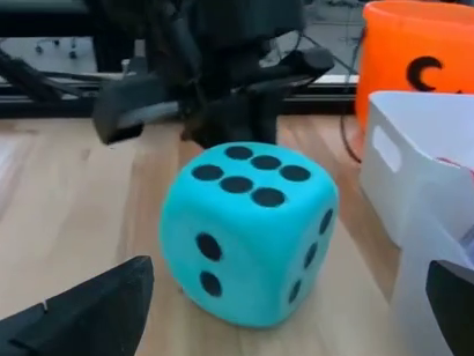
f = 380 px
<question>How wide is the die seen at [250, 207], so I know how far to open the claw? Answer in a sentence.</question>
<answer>In reality, the die seen at [250, 207] is 9.6 centimeters wide.</answer>
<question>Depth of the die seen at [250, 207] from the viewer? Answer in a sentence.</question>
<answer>The range from the camera to the die seen at [250, 207] is 16.9 centimeters.</answer>
